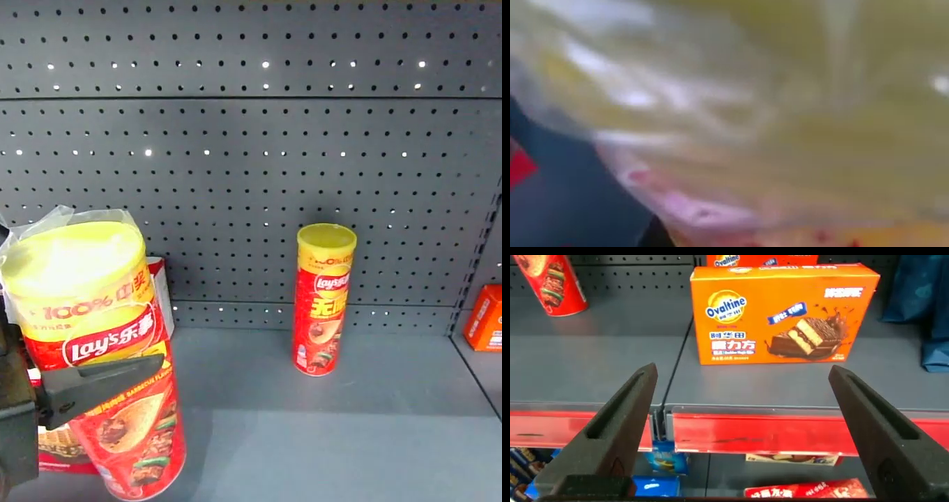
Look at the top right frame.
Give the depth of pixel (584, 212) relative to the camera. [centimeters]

It's roughly 34.4 cm from the lens.

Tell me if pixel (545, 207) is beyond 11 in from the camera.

yes

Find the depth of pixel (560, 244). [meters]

I'd say 0.331 m.

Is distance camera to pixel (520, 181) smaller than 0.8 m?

yes

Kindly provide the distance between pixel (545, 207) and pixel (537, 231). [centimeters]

roughly 1.9 cm

